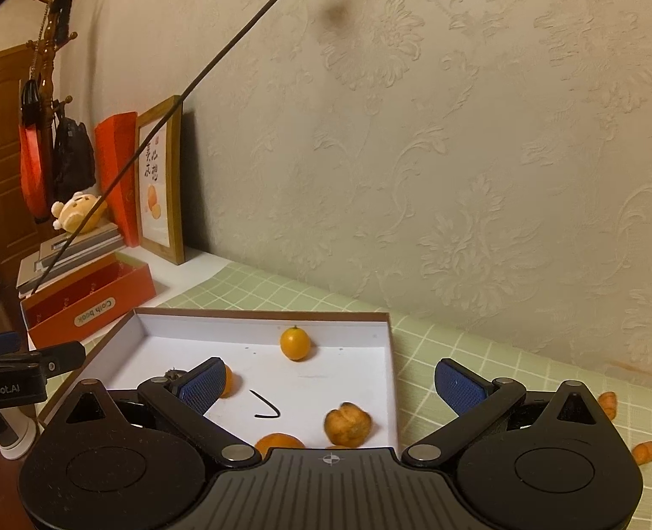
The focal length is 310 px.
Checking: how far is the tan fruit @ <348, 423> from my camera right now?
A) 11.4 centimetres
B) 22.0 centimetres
B
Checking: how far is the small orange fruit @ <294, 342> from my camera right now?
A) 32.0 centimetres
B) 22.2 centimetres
A
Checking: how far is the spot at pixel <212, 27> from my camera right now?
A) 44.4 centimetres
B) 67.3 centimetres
A
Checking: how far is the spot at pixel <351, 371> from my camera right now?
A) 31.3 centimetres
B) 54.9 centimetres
A
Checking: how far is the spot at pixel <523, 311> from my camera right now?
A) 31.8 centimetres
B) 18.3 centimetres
A
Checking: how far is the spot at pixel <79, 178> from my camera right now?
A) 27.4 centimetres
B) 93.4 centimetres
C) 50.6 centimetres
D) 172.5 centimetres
B
